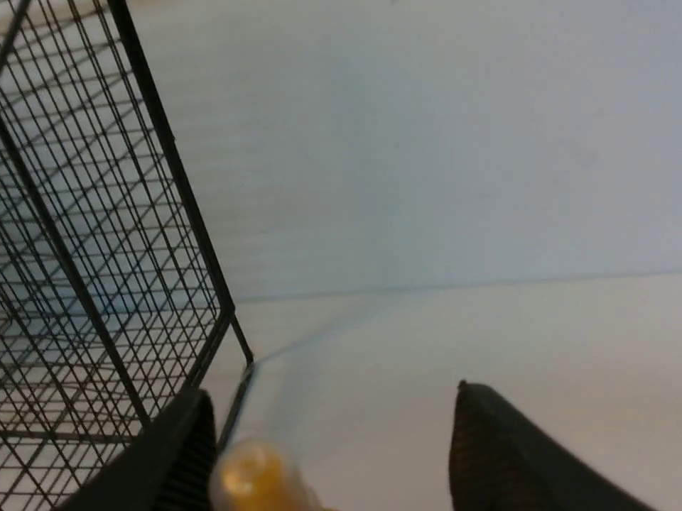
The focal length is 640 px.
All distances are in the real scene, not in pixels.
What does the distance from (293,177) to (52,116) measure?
0.143 metres

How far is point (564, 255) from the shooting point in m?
0.359

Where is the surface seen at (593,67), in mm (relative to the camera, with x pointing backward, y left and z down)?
(-294, -112, -83)

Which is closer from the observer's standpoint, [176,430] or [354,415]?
[176,430]

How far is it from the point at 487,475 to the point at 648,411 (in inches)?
8.94

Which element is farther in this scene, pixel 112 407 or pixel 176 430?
pixel 112 407

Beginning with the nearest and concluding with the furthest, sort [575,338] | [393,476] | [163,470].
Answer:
1. [163,470]
2. [393,476]
3. [575,338]

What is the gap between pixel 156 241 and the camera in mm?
404

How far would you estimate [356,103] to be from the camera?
0.324 meters

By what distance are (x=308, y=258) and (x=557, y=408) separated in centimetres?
16.6

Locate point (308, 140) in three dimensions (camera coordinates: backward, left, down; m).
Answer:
(-0.342, 0.017, -0.061)

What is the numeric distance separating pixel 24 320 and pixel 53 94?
175 millimetres

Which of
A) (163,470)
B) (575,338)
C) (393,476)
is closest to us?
(163,470)

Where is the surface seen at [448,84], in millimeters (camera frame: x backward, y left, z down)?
(-310, -51, -81)

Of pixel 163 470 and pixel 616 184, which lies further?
pixel 616 184

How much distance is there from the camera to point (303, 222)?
378mm

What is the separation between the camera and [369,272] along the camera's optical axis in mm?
392

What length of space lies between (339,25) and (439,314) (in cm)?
16.7

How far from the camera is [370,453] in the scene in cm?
29.9

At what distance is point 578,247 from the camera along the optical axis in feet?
1.159

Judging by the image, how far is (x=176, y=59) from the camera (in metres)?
0.326

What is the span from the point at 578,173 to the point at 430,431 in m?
0.146

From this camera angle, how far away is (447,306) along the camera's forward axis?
37.7 cm
